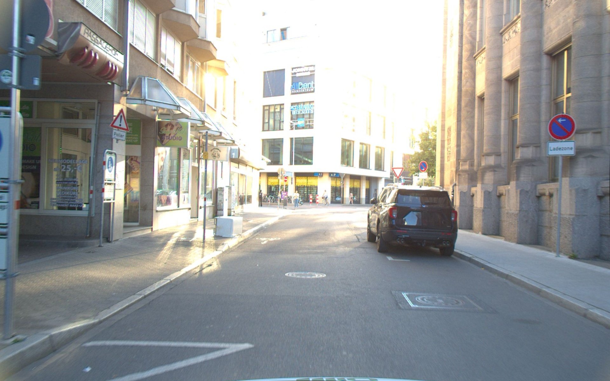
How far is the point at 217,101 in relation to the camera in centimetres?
2543

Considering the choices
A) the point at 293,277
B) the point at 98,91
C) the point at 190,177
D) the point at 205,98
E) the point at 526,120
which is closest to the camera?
the point at 293,277

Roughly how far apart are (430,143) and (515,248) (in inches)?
1828

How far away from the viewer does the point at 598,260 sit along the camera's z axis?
36.5ft

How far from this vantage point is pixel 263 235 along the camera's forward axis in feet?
59.1

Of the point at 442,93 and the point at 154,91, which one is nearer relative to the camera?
the point at 154,91

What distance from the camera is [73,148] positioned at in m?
14.5

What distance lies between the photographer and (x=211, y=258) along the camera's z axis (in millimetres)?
11792

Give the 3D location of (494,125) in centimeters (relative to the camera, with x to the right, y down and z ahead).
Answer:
(673, -217, 1876)

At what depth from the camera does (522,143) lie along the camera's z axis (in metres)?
15.5

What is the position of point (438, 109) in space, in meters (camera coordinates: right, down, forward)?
(6.63, -3.82, 26.45)

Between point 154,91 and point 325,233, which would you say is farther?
point 325,233

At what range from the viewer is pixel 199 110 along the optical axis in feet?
59.8

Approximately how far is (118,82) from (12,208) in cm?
888

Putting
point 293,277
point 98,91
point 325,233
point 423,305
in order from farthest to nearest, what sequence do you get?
point 325,233
point 98,91
point 293,277
point 423,305

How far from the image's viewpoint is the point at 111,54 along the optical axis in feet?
38.1

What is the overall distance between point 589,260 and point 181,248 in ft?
30.9

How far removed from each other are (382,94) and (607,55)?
218 ft

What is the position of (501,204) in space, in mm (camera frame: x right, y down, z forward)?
(6889, 580, 18461)

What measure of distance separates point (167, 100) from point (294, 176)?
177 ft

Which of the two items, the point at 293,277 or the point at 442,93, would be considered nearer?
the point at 293,277

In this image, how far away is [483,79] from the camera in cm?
2110

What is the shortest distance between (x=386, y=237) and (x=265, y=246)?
3388 millimetres
